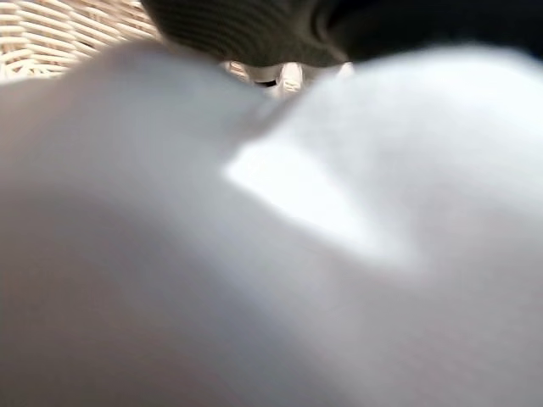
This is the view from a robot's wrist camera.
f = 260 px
Find which of the point at x=89, y=88 and the point at x=519, y=181 lies farther from the camera.
The point at x=89, y=88.
Between the point at x=519, y=181 and the point at x=89, y=88, how far is it? A rough figure will do. Say it as you would aloud.
Four inches.
I'm wondering how far the point at x=417, y=323 is from the point at x=138, y=381. A rough figure will do. Say it as you would aloud.
Two inches.
How far does the point at x=417, y=323 lie from the point of view of this shot? A rough figure will do. Say it as you would aloud.
Two inches.
Tell me how far into the scene the point at x=327, y=288 sits, measured from the camera. A rough figure will do. Say it as you would aloud.
Two inches.
What's the depth of the point at x=138, y=381 in this frame? A rough figure will do. Say it as you would aloud.
Two inches.
What is the depth value of the point at x=313, y=213? A rough figure will do. Say it as you would aloud.
Two inches.
I want to know how far the point at x=501, y=169 is from the camera. A rough figure will do. Say it as you would aloud.
Two inches.
